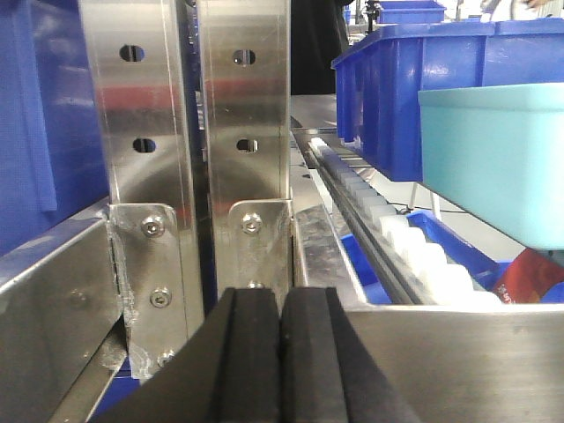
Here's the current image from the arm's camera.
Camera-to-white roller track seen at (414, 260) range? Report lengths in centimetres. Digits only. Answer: 30
